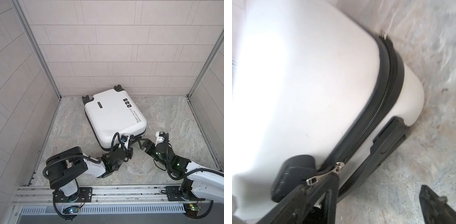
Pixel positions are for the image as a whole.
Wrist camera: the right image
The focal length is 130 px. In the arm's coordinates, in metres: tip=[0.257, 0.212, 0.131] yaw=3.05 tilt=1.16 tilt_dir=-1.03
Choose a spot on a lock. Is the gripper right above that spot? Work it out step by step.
Lock: at (292, 174)
Where the gripper would land: (435, 183)
Offset right in the picture ≈ -0.062 m
Offset up in the picture ≈ 0.011 m
Picture right, in the arm's axes = (cos(yaw), sin(yaw)) = (cos(3.05), sin(3.05)) = (-0.996, 0.091)
Picture up, in the arm's axes = (-sin(yaw), cos(yaw)) = (-0.091, -0.996)
Move = offset right × picture right + offset up × picture up = -0.062 × (-0.996, 0.091) + 0.011 × (-0.091, -0.996) = (0.061, -0.017) m
Goal = tip + move = (0.257, 0.212) + (0.061, -0.017) = (0.318, 0.195) m
Distance to move = √(0.061² + (-0.017)²) = 0.063 m
Lined up (within 0.02 m)? 0.063 ≥ 0.02, so no
